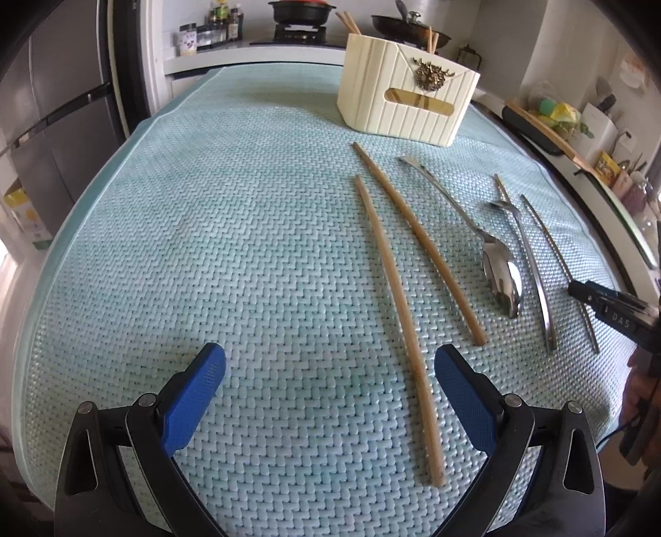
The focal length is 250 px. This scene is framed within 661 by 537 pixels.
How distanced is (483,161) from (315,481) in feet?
1.361

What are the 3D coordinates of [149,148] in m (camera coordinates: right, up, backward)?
(-0.214, 0.150, -0.223)

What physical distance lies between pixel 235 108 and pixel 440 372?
14.85 inches

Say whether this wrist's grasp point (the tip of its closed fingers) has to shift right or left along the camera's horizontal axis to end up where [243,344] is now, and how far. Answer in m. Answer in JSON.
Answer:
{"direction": "left", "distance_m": 0.043}

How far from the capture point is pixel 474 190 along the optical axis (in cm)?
24.3

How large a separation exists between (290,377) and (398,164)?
0.233m

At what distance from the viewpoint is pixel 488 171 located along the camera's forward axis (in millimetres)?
286

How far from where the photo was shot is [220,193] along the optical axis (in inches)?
7.31

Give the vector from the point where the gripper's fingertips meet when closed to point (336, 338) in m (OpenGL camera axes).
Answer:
(0.005, 0.001, -0.001)

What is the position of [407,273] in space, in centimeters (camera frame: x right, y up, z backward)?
(5.2, 0.0, -16.2)

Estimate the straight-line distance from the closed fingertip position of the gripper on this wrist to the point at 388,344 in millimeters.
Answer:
33

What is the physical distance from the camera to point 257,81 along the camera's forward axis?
398 millimetres

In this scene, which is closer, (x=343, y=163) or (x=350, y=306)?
(x=350, y=306)

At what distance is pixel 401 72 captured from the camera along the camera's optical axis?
0.209 m

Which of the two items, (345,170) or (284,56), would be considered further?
(284,56)

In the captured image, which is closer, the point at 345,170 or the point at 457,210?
the point at 457,210

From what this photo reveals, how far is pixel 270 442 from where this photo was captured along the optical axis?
9.5cm

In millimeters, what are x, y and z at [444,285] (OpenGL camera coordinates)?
(79, -8, -160)

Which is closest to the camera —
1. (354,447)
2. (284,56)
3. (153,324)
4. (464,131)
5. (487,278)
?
(354,447)

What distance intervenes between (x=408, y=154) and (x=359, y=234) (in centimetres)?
15.9

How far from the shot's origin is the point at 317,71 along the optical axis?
0.472 metres

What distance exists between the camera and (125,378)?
0.319 feet

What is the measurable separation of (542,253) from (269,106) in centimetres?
39.8

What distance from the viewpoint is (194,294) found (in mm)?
134

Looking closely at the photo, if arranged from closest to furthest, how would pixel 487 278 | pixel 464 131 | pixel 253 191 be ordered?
1. pixel 487 278
2. pixel 253 191
3. pixel 464 131

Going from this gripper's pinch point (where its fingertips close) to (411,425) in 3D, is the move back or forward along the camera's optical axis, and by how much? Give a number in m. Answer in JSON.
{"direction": "back", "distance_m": 0.025}

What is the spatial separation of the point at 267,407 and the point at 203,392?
1.35 inches
